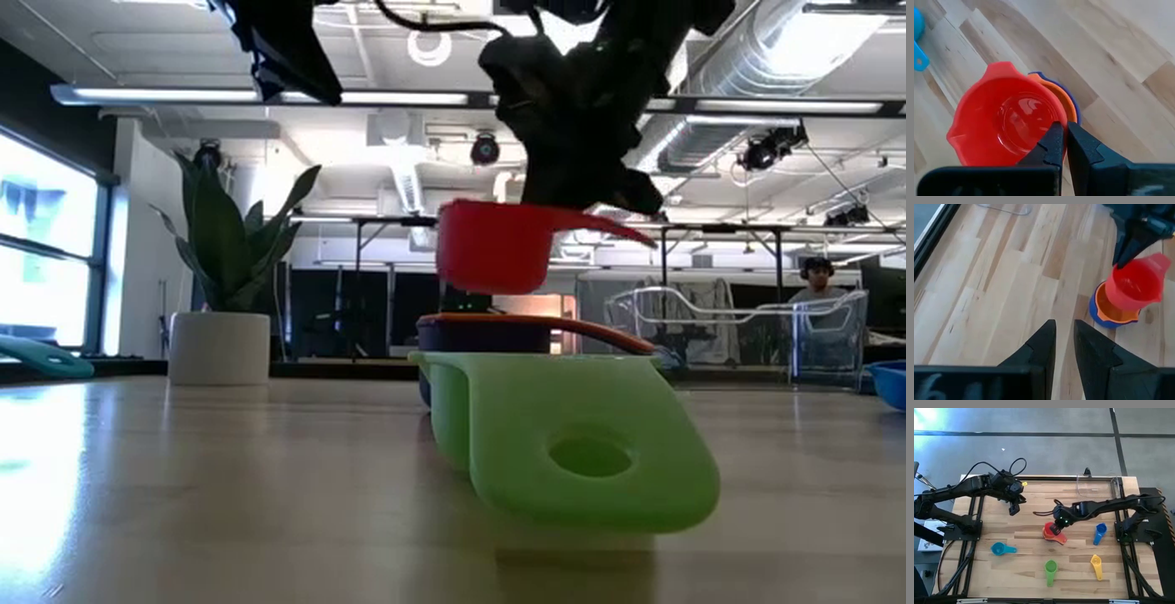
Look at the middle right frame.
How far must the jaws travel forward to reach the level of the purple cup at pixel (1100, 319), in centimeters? Estimated 20.2 centimeters.
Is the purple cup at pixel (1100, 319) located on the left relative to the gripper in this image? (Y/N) N
